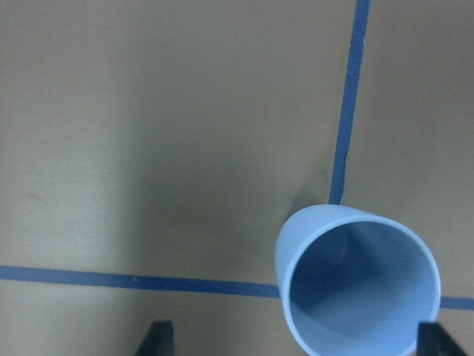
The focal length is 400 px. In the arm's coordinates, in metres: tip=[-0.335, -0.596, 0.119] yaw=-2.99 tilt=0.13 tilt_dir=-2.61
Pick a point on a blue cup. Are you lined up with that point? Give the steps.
Blue cup: pixel (358, 279)
Where the gripper would land: (279, 303)
Gap right in the image ≈ 0.070 m
Gap up in the image ≈ -0.017 m (measured parallel to the ground, though from here the point appears above the landing spot)
Image right, in the arm's axes = (cos(yaw), sin(yaw)) = (cos(-2.99), sin(-2.99)) = (-0.989, -0.151)
Image up, in the arm's axes = (-sin(yaw), cos(yaw)) = (0.151, -0.989)
Move = gap right * image right + gap up * image up = 0.070 * (-0.989, -0.151) + (-0.017) * (0.151, -0.989) = (-0.072, 0.006) m
Goal = tip + move = (-0.335, -0.596) + (-0.072, 0.006) = (-0.407, -0.590) m
Length of the move = sqrt((-0.072)^2 + 0.006^2) = 0.072 m
Lined up (within 0.02 m)? 0.072 >= 0.02, so no
